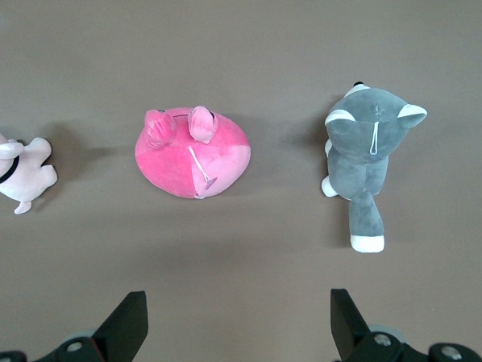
The in-plane displacement between the gripper axis and the pink toy at (192, 152) amounts to 9 centimetres left and 7 centimetres up.
Looking down the gripper's axis, the fingertips are behind the pink toy at (192, 152) by 30 centimetres.
